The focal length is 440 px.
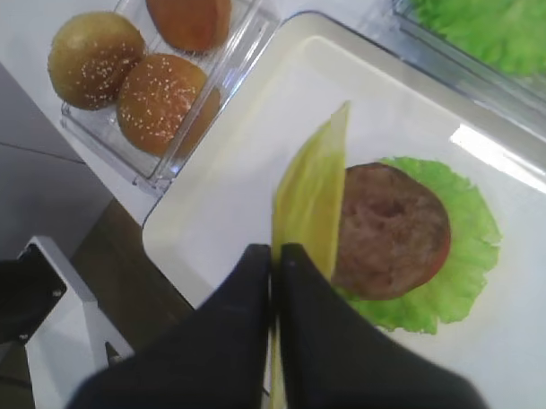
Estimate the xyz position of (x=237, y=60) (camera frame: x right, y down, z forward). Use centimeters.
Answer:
(-3.2, -13.0, 39.1)

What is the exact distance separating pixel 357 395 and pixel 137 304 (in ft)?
4.900

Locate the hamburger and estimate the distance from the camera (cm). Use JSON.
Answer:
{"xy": [408, 240], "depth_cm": 27.5}

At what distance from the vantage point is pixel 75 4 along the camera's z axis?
1.602 feet

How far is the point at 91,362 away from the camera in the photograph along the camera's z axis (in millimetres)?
524

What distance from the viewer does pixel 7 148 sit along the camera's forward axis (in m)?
1.095

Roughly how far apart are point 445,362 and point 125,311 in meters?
1.331

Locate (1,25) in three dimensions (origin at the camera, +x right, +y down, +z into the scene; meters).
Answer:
(-0.338, -0.223, 0.542)

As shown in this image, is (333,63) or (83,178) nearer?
(333,63)

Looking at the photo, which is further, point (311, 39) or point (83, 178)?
point (83, 178)

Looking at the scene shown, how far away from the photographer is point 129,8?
0.449 meters

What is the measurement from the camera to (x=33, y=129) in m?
1.117

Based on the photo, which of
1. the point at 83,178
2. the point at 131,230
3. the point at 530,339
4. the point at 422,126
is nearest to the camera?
the point at 530,339

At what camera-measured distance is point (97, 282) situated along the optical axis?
152.4 centimetres

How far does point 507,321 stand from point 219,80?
29.6 centimetres

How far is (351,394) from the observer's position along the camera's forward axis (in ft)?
0.170

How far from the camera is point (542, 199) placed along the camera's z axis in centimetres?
28.4

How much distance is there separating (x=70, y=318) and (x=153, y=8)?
0.349 meters
